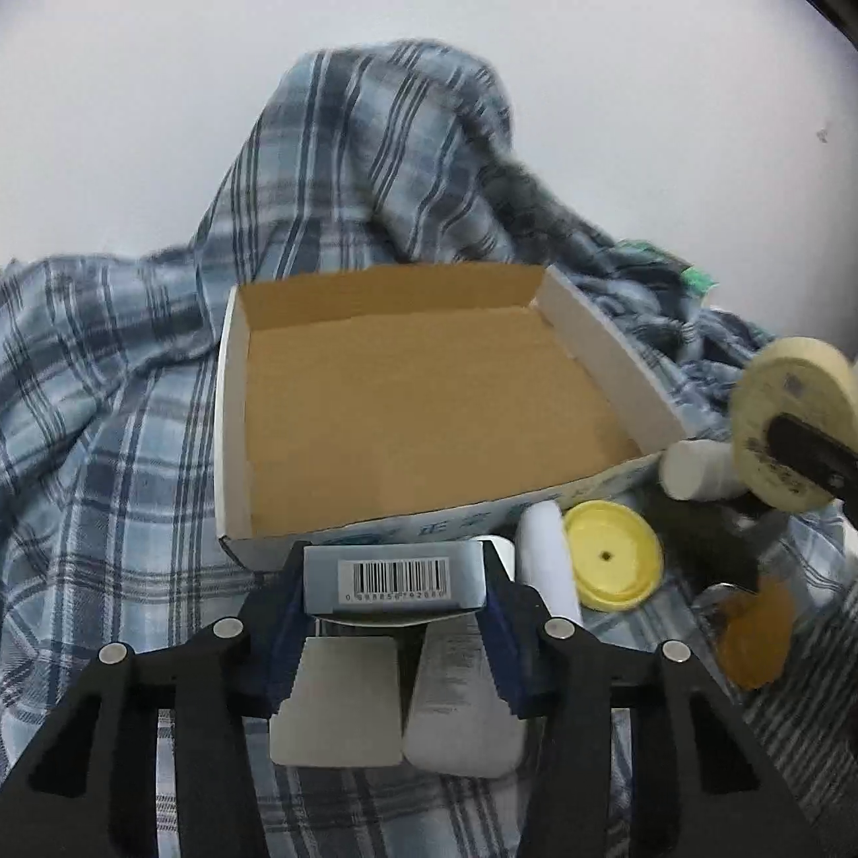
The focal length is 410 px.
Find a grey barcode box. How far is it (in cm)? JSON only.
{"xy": [428, 576], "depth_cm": 10.0}
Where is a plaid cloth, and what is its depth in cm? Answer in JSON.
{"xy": [109, 511], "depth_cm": 16.2}
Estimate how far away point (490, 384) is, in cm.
25.8
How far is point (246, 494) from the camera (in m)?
0.183
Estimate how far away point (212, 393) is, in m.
0.231
